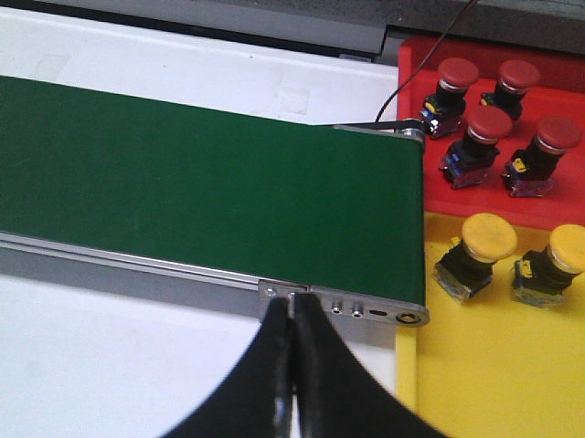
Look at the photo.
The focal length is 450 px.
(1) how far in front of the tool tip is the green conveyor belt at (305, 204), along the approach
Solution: ~21.5 cm
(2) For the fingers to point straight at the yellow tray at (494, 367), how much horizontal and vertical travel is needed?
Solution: 15.0 cm right, then 15.6 cm down
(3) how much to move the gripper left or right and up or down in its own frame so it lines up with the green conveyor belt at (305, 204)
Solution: 1.0 cm right, then 4.3 cm down
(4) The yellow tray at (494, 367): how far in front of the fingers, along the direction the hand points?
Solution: ~17.1 cm
